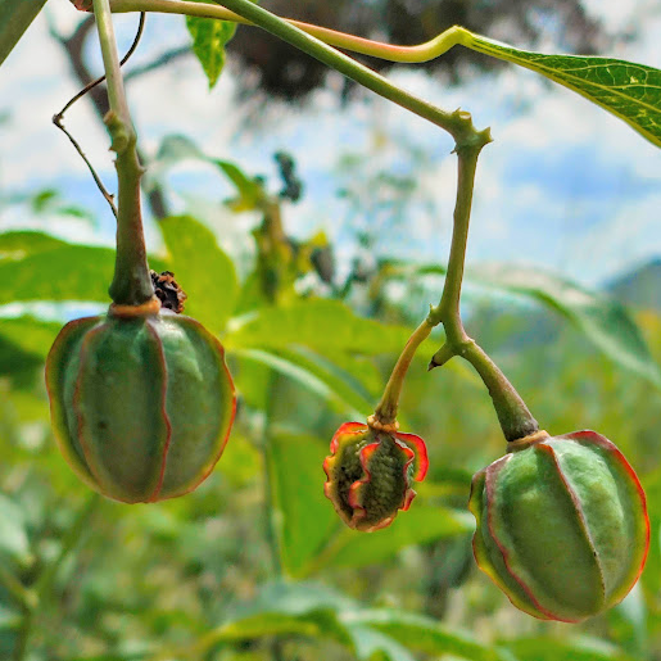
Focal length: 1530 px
| range the elongated leaf at <566, 304> to the point at <86, 357> | 6.0 in |
| the branch at <284, 31> camera range | 4.9 in |
| depth at the point at <403, 470> | 5.5 in |
| 3D distance between the branch at <284, 31> and the unripe fruit at <140, 402> | 1.3 in |
| camera range to the elongated leaf at <566, 304> | 10.4 in |
| the fruit stem at <118, 127> or the small red fruit at <372, 474> farther away | The small red fruit |
| estimated 3D distance, the small red fruit at <372, 474> to the fruit stem at <118, 127> | 1.7 in |
